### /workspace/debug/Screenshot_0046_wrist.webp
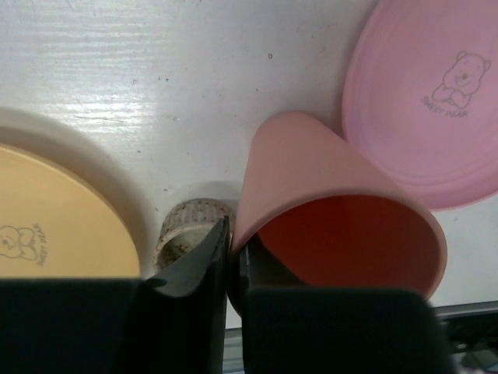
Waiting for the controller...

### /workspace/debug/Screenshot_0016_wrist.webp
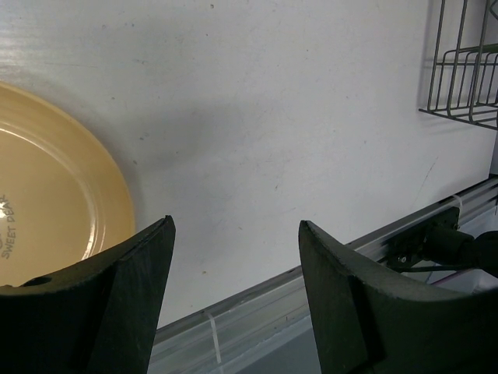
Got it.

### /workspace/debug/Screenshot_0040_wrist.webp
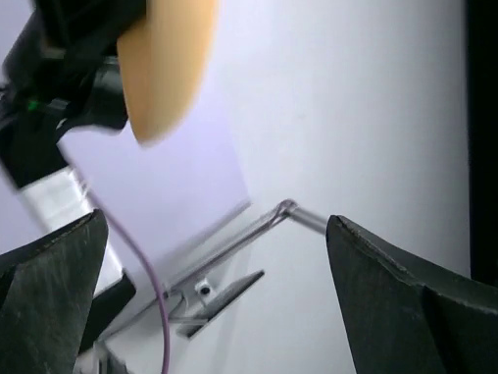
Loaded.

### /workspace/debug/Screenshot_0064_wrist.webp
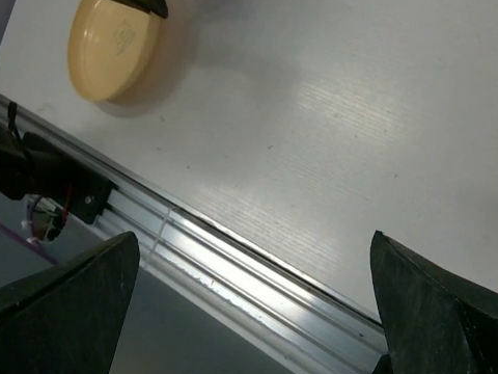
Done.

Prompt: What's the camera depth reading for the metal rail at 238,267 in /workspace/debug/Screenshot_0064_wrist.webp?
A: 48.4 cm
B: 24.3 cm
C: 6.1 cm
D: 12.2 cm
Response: A: 48.4 cm

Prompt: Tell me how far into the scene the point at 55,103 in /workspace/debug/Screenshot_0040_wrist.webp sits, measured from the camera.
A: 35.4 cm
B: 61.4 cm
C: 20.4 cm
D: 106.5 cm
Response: A: 35.4 cm

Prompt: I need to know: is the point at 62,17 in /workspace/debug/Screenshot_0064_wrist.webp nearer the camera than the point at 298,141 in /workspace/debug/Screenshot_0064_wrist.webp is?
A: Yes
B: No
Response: B: No

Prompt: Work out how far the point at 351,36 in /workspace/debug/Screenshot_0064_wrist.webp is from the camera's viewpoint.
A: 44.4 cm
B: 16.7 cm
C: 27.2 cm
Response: A: 44.4 cm

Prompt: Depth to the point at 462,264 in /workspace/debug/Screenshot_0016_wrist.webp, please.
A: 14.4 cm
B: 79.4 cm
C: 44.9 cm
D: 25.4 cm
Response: C: 44.9 cm

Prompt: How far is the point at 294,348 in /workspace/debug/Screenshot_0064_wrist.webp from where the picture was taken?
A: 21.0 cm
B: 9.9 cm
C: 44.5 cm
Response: C: 44.5 cm

